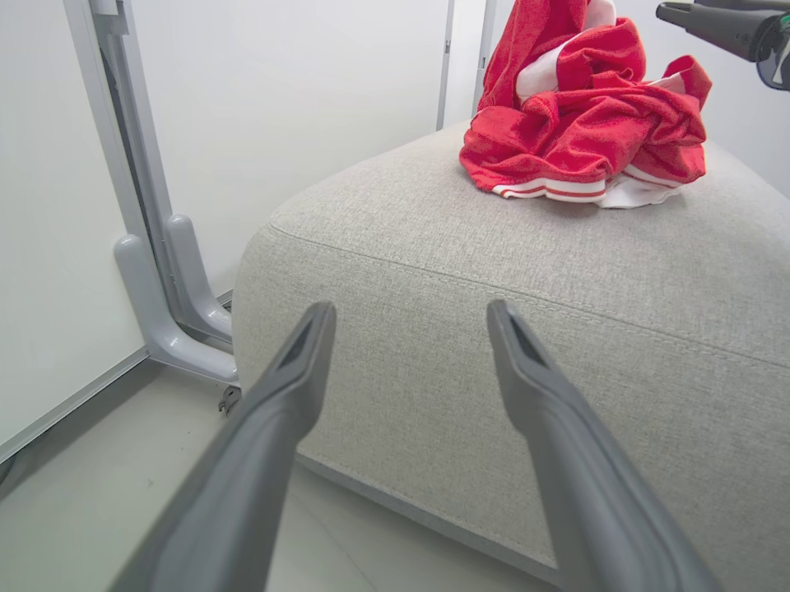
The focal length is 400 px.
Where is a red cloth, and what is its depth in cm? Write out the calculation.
Position in the image: (608, 126)
Endpoints: (483, 94), (700, 108)
Size in pixels = sqrt((700 - 483)^2 + (108 - 94)^2) = 217 px
Actual size: about 17.5 cm
Distance = focal length * actual size / size in pixels = 400 * 17.5 / 217 = 32.3 cm
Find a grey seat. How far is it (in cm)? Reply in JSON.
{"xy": [758, 371], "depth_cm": 22.2}
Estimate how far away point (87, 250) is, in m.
0.462
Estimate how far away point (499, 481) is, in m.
0.298
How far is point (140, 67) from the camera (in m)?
0.468
